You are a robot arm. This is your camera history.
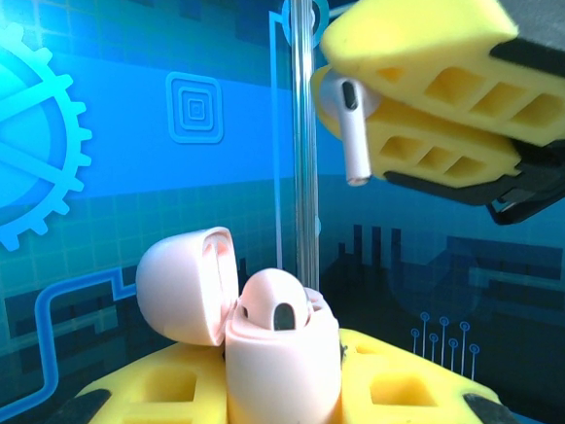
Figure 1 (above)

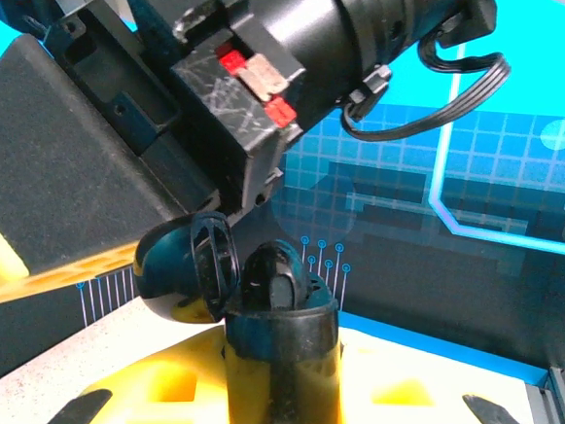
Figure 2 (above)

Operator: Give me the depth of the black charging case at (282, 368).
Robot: ~6.5 cm
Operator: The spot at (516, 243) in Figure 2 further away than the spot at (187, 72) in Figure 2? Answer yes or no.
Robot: Yes
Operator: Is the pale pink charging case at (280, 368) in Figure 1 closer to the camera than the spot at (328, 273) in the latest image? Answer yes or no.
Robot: Yes
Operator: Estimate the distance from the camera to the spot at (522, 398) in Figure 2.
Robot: ~55.8 cm
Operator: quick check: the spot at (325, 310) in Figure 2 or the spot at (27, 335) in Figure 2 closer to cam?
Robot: The spot at (325, 310) in Figure 2
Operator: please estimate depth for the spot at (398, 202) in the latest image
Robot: ~67.4 cm
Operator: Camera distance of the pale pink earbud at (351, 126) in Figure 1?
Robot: ~8.8 cm
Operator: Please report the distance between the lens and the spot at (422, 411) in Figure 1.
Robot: ~6.1 cm
